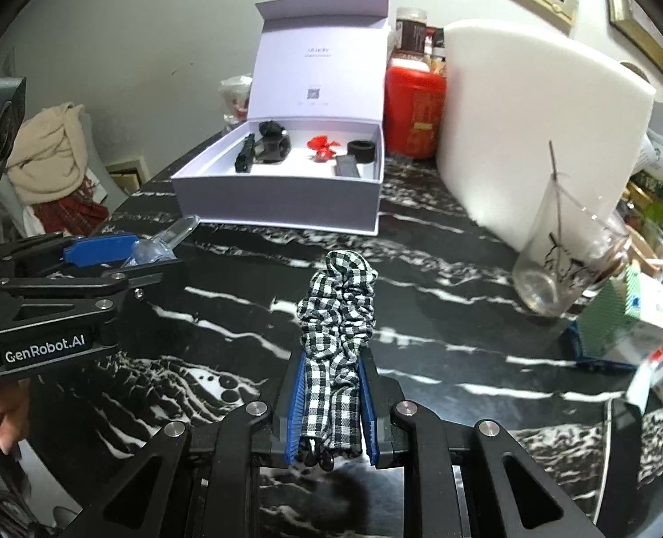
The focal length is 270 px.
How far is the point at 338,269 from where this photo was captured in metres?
0.12

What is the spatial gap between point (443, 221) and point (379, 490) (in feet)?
0.89

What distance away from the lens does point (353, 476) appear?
0.391ft

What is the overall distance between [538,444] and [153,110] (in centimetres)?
108.7

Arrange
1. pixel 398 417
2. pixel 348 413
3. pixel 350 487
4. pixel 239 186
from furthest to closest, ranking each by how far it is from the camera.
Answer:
pixel 239 186, pixel 350 487, pixel 348 413, pixel 398 417

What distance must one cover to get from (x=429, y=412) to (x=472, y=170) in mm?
309

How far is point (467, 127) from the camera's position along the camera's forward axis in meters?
0.28

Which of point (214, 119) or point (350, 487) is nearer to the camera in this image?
point (350, 487)

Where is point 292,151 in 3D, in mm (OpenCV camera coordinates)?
(-63, -195, 420)

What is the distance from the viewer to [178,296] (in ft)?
0.69

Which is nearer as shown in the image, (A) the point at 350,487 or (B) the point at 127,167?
(A) the point at 350,487

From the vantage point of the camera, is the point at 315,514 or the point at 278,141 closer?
the point at 315,514

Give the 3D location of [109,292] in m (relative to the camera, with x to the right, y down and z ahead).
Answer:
(-0.090, 0.008, 0.084)

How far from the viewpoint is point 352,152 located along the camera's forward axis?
14.82 inches

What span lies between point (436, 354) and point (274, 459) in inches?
5.79

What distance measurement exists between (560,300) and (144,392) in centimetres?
33.5

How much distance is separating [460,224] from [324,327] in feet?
0.80

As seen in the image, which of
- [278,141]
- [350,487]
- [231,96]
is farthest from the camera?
[231,96]

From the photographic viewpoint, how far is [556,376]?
15.3 centimetres

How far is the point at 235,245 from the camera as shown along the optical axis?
25.6 cm

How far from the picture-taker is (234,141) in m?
0.37

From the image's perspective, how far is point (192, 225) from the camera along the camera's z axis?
14.8 cm

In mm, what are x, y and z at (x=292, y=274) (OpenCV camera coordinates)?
(-33, 4, 229)
